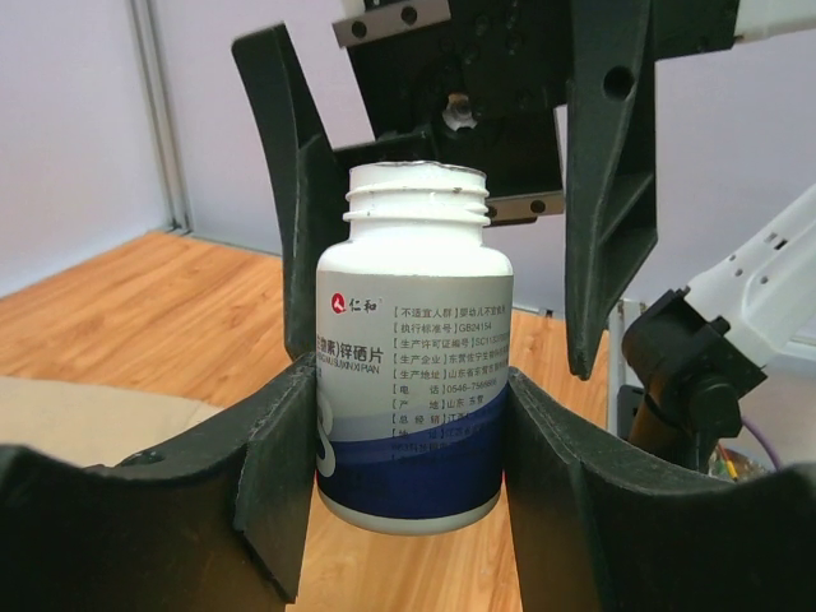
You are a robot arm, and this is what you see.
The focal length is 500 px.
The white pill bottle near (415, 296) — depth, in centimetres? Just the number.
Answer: 10.5
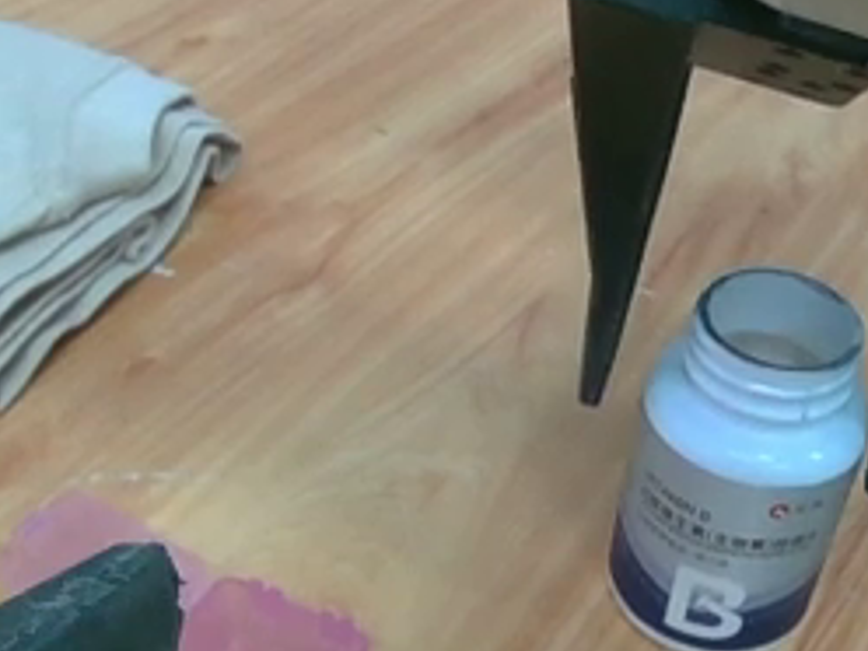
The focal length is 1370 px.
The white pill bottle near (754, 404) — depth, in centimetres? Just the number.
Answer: 27.9
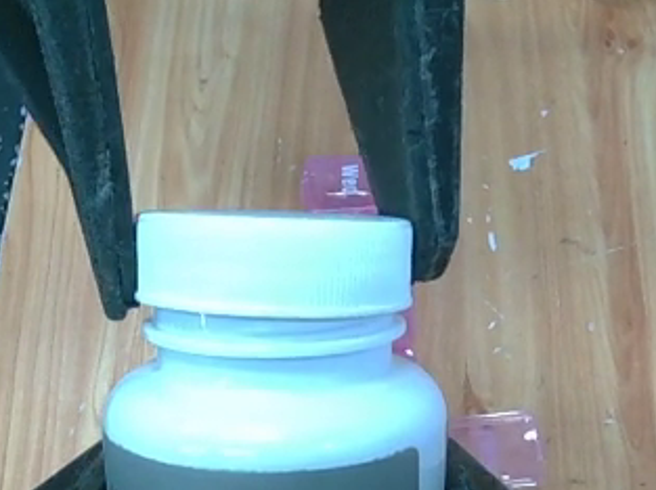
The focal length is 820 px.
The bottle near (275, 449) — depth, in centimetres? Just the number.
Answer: 9.9
